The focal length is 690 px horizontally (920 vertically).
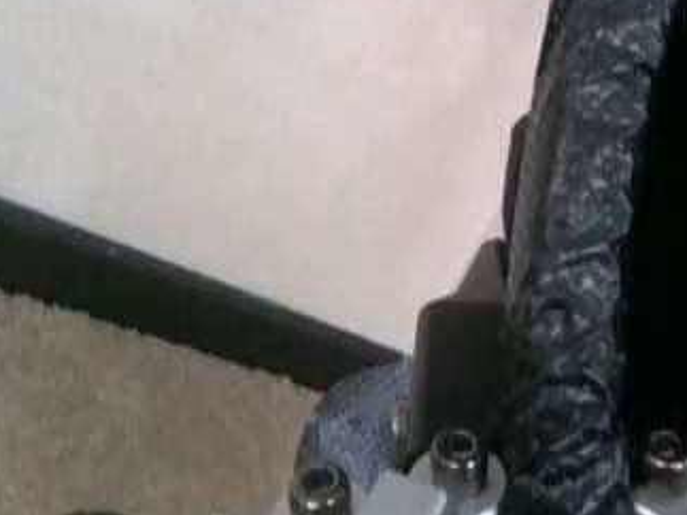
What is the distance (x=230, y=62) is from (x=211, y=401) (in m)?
0.200

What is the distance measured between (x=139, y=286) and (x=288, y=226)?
0.100 meters

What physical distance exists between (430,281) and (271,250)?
0.403ft

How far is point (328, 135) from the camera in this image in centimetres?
42.5

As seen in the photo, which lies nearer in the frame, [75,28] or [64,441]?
[75,28]

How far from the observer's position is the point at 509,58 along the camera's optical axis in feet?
1.329

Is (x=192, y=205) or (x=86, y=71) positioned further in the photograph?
(x=192, y=205)

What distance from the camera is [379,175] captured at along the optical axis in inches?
17.70

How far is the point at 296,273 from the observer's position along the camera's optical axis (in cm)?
49.6

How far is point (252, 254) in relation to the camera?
47.9 cm

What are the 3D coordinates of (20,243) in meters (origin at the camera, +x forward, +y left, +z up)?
(0.442, 0.186, 0.005)

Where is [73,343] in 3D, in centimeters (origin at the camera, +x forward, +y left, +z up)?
(47.0, 16.8, -4.2)

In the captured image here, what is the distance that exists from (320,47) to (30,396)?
0.232m

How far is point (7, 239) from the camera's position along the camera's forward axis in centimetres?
43.8

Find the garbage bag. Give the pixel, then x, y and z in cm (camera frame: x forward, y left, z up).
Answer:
(568, 409), at (8.7, -3.0, -1.5)

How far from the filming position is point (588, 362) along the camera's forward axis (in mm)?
88

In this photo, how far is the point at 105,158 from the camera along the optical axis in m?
0.416
